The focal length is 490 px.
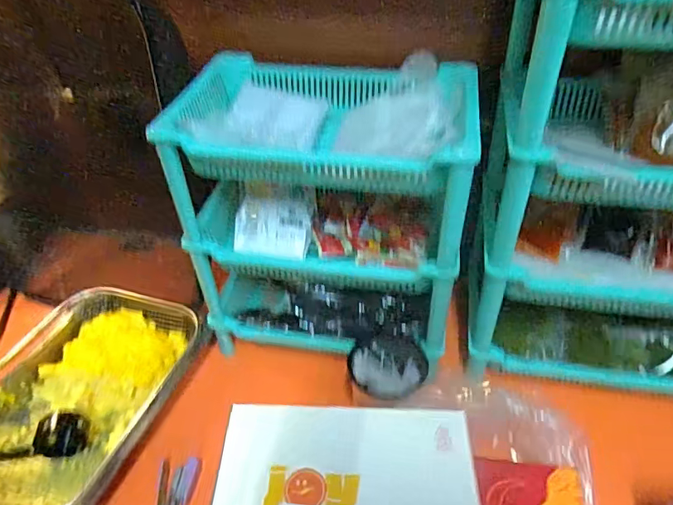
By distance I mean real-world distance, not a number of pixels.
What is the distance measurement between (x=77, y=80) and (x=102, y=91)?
44mm

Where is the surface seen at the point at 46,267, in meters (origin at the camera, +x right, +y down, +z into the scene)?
(-0.490, 0.025, 0.831)

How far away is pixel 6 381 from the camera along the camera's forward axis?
612 millimetres

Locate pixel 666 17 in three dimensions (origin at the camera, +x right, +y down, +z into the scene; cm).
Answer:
(25.9, -18.4, 38.5)

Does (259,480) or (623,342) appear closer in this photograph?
(259,480)

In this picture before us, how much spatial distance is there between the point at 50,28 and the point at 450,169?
26.07 inches

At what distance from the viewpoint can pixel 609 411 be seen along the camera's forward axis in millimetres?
638

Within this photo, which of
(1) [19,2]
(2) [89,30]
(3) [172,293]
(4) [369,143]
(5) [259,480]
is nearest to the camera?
(5) [259,480]

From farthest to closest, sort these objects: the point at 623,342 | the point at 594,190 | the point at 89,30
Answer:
1. the point at 89,30
2. the point at 623,342
3. the point at 594,190

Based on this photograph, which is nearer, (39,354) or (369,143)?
(369,143)

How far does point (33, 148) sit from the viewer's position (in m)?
0.78

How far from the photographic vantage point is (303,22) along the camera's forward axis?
0.88 meters

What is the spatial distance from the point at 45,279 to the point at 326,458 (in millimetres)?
790

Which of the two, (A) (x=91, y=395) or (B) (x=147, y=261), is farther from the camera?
(B) (x=147, y=261)

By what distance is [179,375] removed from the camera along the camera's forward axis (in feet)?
2.00

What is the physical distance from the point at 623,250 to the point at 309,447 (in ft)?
1.71

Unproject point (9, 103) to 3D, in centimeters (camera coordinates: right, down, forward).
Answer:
(-47.9, -21.9, 71.9)

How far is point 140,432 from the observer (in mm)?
562

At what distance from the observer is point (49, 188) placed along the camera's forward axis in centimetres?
81.6

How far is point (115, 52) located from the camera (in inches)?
32.61

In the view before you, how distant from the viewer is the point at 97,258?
0.91m

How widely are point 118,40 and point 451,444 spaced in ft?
2.83

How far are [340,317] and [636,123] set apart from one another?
40.3 cm
